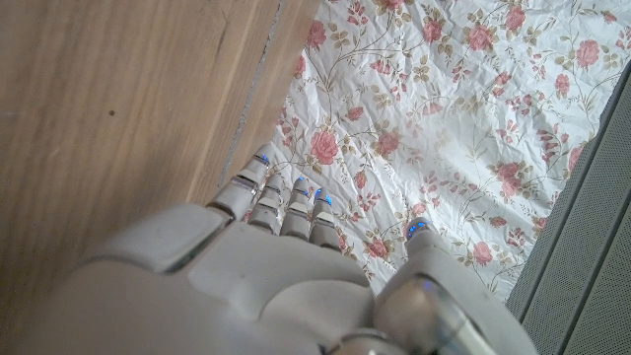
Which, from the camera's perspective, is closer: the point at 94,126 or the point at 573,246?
the point at 94,126

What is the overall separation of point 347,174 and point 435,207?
0.27 metres

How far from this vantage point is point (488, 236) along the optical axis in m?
0.64

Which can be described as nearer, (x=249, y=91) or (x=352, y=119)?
(x=249, y=91)

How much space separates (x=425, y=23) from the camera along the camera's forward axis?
21.61 inches

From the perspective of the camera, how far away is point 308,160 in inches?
23.27

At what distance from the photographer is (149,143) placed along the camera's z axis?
163 millimetres

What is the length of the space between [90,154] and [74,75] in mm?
40

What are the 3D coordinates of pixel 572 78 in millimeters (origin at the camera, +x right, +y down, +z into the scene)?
(671, -262, 587)

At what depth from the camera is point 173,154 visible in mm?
196

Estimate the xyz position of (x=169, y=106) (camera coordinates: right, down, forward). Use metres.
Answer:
(-0.116, -0.056, 0.170)

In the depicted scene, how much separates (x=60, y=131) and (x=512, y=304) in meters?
1.82

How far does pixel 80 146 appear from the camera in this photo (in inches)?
4.58

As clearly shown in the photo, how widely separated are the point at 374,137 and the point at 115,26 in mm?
549

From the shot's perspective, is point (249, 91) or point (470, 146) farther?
point (470, 146)

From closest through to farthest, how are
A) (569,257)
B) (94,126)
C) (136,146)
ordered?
(94,126) < (136,146) < (569,257)

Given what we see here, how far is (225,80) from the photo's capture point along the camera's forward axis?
23.9 cm

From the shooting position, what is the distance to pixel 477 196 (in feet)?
2.04

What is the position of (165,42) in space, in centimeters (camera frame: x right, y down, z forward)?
(-10.1, -8.7, 14.5)

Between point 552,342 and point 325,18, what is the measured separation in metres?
1.65

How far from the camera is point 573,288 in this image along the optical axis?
1.07m

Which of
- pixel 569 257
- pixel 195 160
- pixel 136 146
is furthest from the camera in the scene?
pixel 569 257

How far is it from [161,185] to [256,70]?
20.0cm
